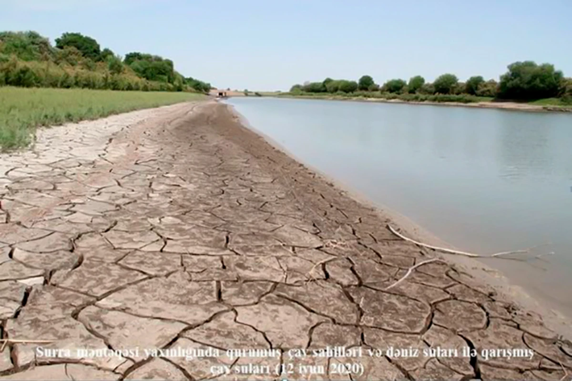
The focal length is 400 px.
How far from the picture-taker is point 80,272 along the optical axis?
8.79ft

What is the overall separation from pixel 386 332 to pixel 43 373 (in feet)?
5.73

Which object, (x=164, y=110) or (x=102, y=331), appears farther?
(x=164, y=110)

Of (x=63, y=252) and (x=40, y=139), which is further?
(x=40, y=139)

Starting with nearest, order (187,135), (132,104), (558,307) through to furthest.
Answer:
(558,307) → (187,135) → (132,104)

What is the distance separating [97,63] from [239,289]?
47.8 meters

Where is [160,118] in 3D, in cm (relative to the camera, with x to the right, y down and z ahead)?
(-558, -321, 1778)

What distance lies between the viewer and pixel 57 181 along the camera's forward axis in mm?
4984

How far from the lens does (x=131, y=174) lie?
5.83 m

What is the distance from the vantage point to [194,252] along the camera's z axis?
3219 millimetres

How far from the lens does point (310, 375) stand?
1897 mm

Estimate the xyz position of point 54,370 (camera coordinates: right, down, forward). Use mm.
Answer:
(-1031, 802, 1778)

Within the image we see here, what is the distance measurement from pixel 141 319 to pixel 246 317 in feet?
1.92

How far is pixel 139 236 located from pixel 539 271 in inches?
153

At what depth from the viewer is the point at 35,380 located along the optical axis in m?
1.70

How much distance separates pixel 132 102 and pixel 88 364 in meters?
23.2

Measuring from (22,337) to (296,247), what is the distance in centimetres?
210

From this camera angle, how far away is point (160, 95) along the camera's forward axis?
3941 centimetres

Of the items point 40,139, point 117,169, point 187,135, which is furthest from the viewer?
point 187,135

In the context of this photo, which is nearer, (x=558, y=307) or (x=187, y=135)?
(x=558, y=307)

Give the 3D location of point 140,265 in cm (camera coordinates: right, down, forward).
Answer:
(-105, 54, 288)

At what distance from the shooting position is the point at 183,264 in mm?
2979

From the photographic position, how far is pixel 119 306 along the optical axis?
7.61ft
